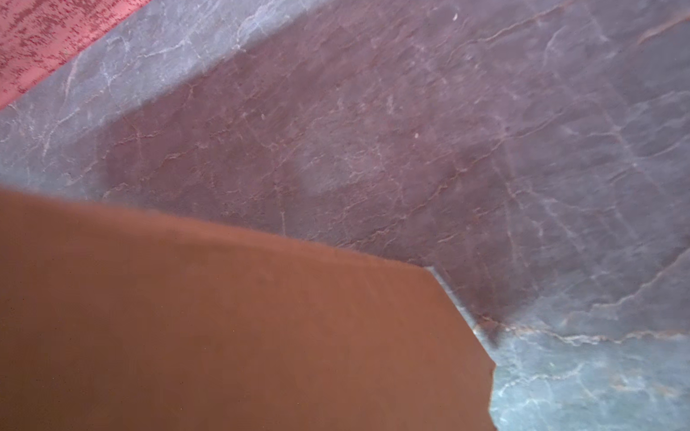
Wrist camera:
how far away is point (556, 374) from the camera in this shot
(Unit: cm) A rough figure will do. Use a full sentence.
=> Seen from the camera, point (556, 374) lies at a depth of 12 cm.
Based on this photo, what's the distance between point (285, 1) and point (556, 374) (cm)? A rough figure will do. Use a full sentence.
=> The Euclidean distance from point (285, 1) to point (556, 374) measures 26 cm.
Find the depth of point (285, 1). (Unit: cm) A rough figure will do. Use a full sentence.
=> In this image, the depth of point (285, 1) is roughly 22 cm.
Work out how far point (220, 143) is from the camera's viewpoint. (Unit: cm) A rough figure will do. Use a full sentence.
=> The depth of point (220, 143) is 23 cm.
Depth reading at point (359, 124) (cm)? A rough figure will do. Use a full sentence.
=> The depth at point (359, 124) is 18 cm.
Work out which of point (116, 30) and point (654, 321) is closer to the camera. Use a full sentence.
=> Comparing how far point (116, 30) and point (654, 321) are from the camera, the nearer is point (654, 321).
